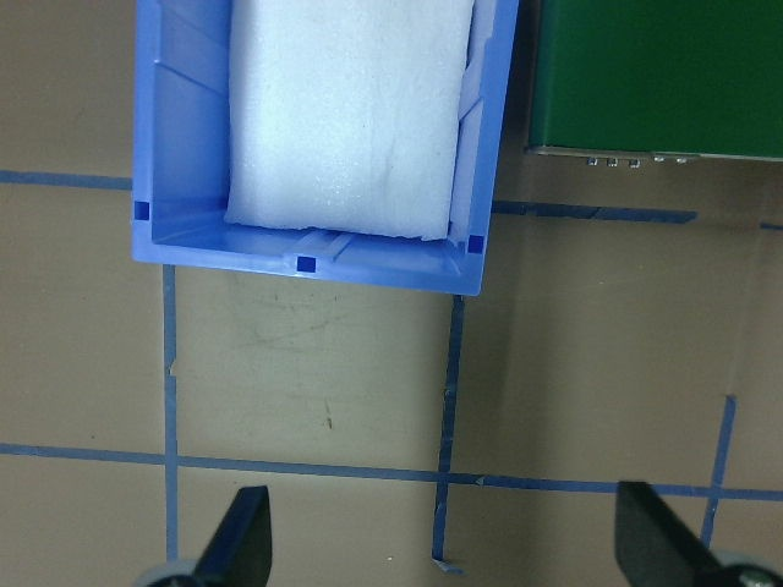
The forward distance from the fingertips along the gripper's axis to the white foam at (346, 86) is 26.4 cm.
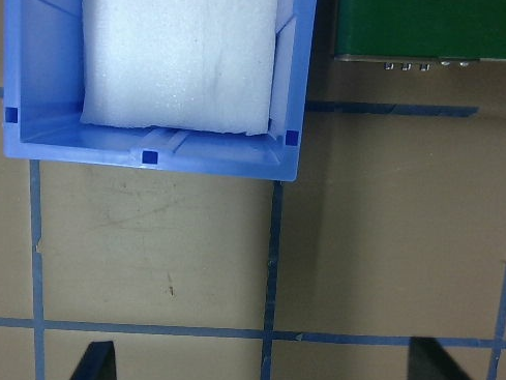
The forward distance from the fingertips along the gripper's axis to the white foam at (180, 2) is 26.6 cm.
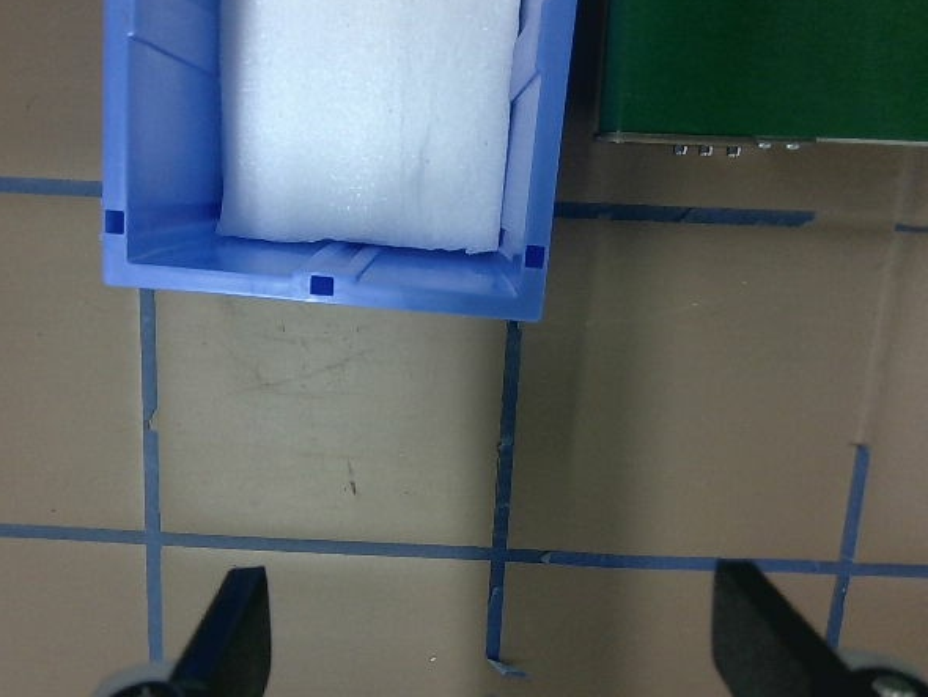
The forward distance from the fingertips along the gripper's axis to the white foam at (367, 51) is 27.1 cm.
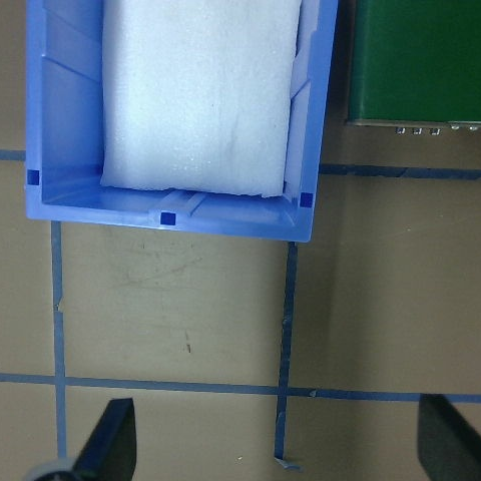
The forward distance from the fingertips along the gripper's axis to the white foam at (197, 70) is 26.4 cm.
